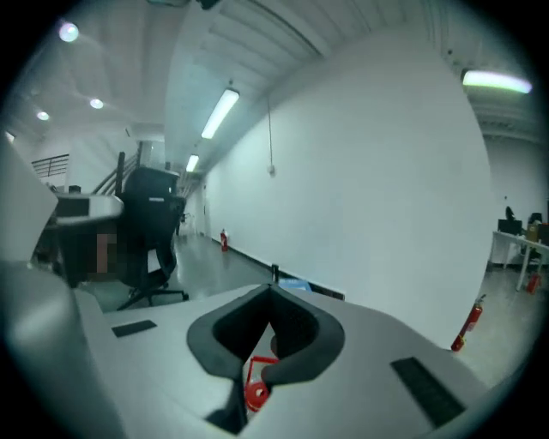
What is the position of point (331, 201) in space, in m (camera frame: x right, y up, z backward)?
(0.466, 0.157, -0.988)

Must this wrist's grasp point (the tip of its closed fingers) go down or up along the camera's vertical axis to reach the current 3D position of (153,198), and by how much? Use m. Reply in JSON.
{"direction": "up", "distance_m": 0.181}

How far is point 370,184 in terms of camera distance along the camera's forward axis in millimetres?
754

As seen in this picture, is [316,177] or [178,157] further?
[178,157]

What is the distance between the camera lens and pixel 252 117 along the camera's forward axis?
165.1cm

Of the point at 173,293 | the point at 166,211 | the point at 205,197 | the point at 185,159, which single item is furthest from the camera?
the point at 205,197

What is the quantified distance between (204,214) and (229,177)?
227.2 centimetres

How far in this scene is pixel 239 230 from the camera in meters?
2.179

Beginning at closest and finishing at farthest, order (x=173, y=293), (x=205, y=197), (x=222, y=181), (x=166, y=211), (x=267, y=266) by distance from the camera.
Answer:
1. (x=166, y=211)
2. (x=173, y=293)
3. (x=267, y=266)
4. (x=222, y=181)
5. (x=205, y=197)

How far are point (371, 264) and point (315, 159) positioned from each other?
3.165 feet

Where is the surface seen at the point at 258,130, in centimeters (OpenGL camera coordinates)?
(-21.0, 126.3, -158.1)

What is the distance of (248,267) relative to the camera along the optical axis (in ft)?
5.923

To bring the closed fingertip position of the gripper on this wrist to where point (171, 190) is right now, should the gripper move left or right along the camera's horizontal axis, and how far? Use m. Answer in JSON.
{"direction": "left", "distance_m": 0.639}

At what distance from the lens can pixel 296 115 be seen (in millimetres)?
1115

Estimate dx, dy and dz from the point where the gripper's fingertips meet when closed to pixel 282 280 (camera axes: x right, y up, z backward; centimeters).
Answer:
(9.4, -53.3, -110.1)

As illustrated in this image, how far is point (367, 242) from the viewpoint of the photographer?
0.798 m

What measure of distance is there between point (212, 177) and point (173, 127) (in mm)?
1553

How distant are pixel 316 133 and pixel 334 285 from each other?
1.355 m

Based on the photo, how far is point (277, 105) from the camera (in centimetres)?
127.4

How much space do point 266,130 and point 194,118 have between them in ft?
4.821

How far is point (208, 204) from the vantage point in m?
3.512

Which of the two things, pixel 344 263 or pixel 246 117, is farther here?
pixel 246 117

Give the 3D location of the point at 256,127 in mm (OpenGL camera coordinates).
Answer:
(-255, 1357, -1618)

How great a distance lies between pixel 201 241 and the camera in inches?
135.54

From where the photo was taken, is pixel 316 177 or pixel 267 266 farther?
pixel 267 266

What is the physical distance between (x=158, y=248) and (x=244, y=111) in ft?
7.623

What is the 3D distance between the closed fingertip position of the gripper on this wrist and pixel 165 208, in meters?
0.876
